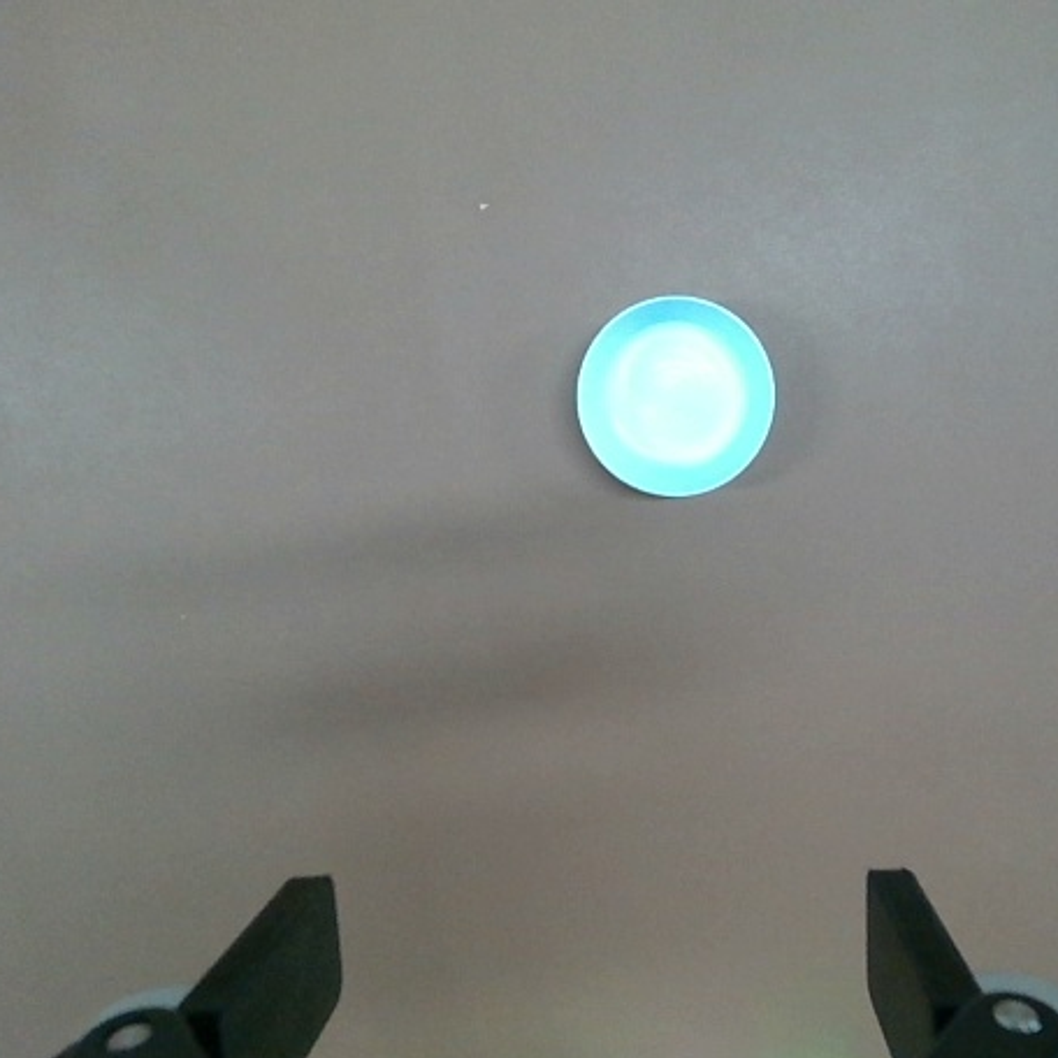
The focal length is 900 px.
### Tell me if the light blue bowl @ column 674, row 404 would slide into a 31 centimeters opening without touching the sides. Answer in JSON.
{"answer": true}

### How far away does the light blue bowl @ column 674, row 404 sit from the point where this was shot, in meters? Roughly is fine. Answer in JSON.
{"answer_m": 0.58}

